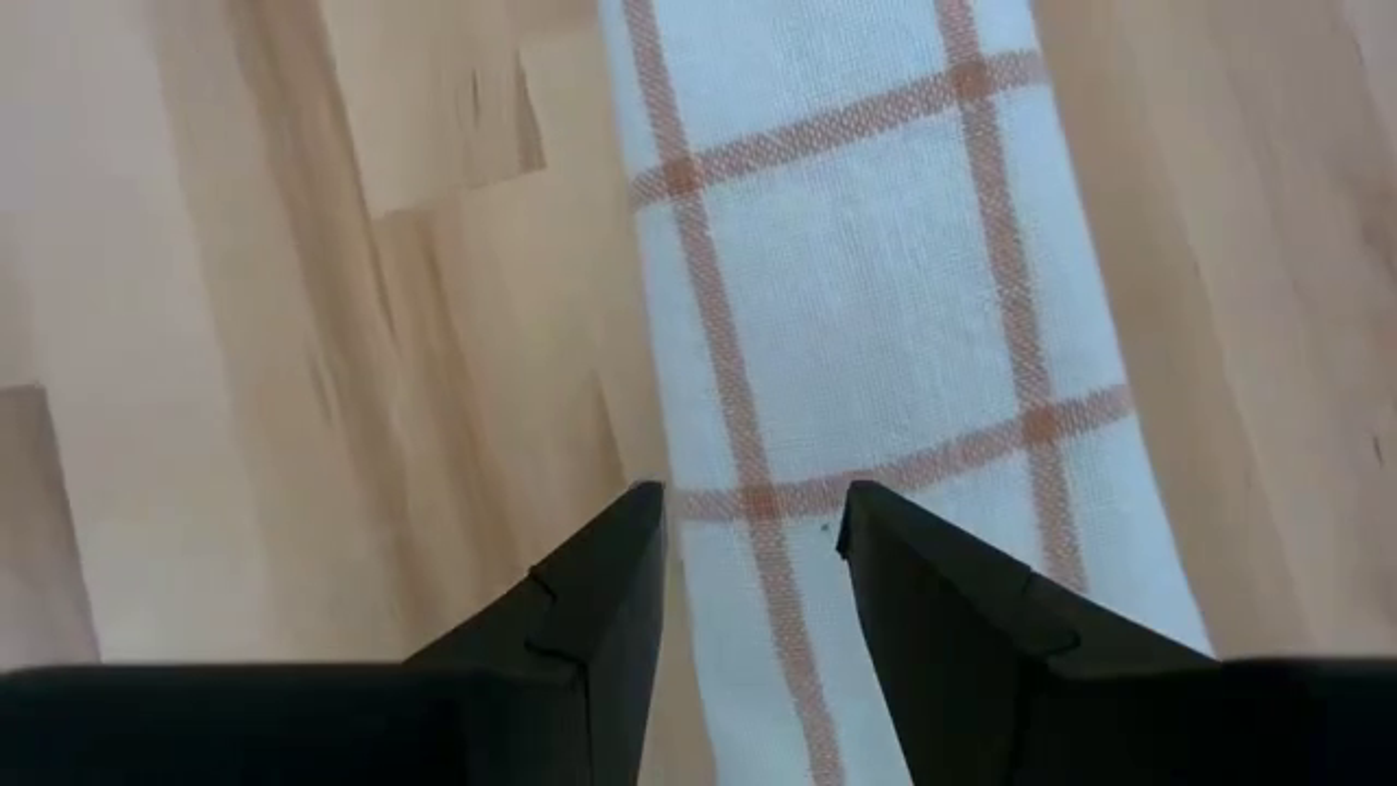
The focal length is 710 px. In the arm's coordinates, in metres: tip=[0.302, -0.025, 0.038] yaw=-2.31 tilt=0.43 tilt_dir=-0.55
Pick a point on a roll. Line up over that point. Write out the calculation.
Roll: pixel (874, 284)
Spot straight below the gripper: (760, 493)
Offset right in the image ≈ 0.025 m
Offset up in the image ≈ 0.046 m
Image right, in the arm's axes = (cos(yaw), sin(yaw)) = (cos(-2.31), sin(-2.31)) = (-0.674, -0.739)
Image up, in the arm's axes = (-sin(yaw), cos(yaw)) = (0.739, -0.674)
Move = offset right × image right + offset up × image up = 0.025 × (-0.674, -0.739) + 0.046 × (0.739, -0.674) = (0.017, -0.049) m
Goal = tip + move = (0.302, -0.025) + (0.017, -0.049) = (0.319, -0.074) m
Distance to move = √(0.017² + (-0.049)²) = 0.052 m
Lined up already (within 0.02 m)? 0.052 ≥ 0.02, so no
